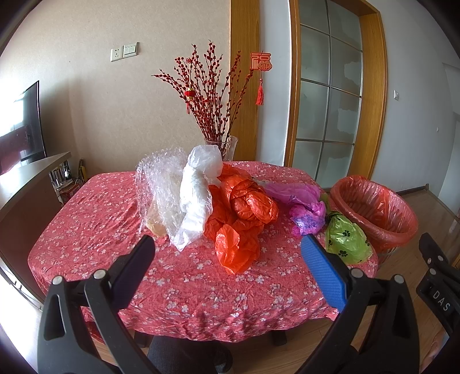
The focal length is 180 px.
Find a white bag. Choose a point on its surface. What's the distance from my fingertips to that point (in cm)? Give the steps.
Where the fingertips would meet: at (228, 234), depth ≈ 13.1 cm
White bag: at (198, 190), depth ≈ 27.2 cm
Ahead = object depth - fingertip depth = 27.2 - 13.1 = 14.1 cm
Right of the fingertips ≈ -4.6 cm
Down from the fingertips ≈ -3.1 cm
Distance = sqrt(ahead^2 + right^2 + down^2) = sqrt(14.1^2 + (-4.6)^2 + (-3.1)^2) = 15.2 cm
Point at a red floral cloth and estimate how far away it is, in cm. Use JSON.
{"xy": [86, 230], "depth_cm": 25.8}
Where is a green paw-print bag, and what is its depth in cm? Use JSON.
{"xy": [345, 239], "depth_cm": 25.0}
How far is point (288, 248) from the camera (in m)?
0.26
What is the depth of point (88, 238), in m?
0.24
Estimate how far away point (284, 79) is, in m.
0.85
